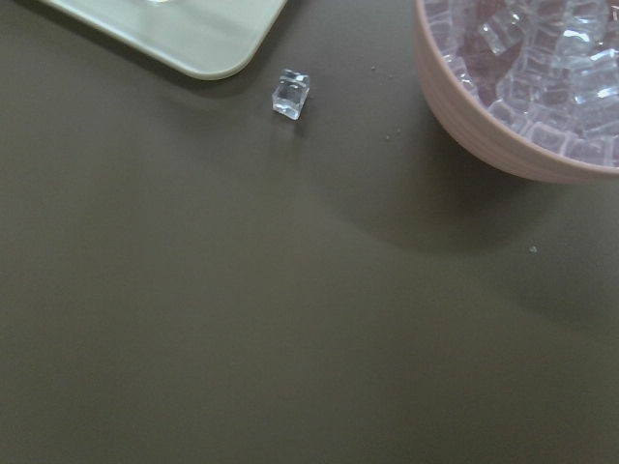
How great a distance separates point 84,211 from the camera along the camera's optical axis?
316mm

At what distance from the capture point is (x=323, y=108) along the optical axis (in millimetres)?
341

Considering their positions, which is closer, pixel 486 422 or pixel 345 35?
pixel 486 422

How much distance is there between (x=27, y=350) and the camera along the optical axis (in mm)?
297

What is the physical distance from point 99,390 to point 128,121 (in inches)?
7.45

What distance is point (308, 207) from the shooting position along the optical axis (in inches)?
12.78

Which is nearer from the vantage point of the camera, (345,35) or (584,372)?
(584,372)

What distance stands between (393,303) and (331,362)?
2.35 inches

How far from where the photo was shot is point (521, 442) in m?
0.305

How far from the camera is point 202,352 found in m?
0.302

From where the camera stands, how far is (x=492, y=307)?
0.320 m

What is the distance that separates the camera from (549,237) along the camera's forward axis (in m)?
0.333

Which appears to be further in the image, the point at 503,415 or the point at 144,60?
the point at 144,60

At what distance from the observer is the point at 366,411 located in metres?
0.302

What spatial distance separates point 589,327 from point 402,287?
13.9 centimetres

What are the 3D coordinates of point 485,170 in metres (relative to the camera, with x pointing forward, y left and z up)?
(0.340, -0.132, 0.048)

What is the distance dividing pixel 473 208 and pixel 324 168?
114 mm

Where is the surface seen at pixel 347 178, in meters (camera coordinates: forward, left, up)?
(0.331, -0.028, 0.041)

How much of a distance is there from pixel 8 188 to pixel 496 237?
35.2 cm

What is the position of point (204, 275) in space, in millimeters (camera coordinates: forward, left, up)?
(312, 73, -29)

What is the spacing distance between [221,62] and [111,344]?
215mm
